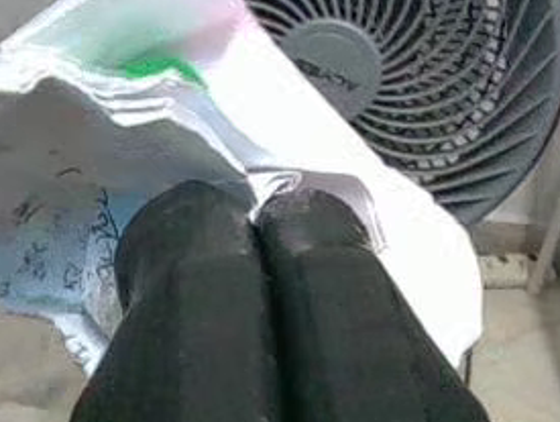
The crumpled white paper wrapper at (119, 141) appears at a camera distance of 9.8 cm.
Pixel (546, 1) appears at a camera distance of 44.1 cm.
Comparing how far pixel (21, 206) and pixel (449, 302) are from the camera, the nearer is pixel (21, 206).
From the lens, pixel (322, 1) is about 44.8 cm away.
